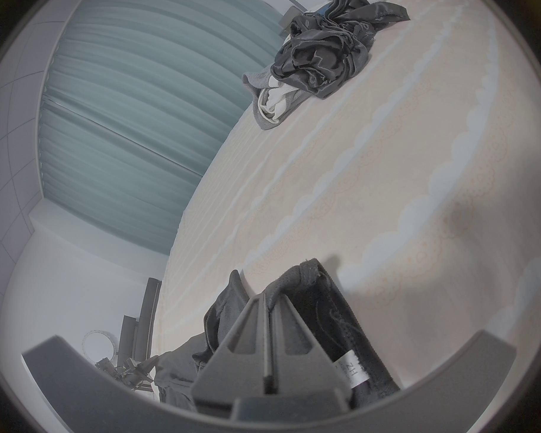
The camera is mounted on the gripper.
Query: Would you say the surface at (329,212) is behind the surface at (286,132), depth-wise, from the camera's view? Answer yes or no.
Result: No.
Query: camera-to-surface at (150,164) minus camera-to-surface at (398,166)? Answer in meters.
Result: Approximately 1.210 metres.
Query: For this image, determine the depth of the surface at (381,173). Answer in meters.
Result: Looks like 0.093 metres.
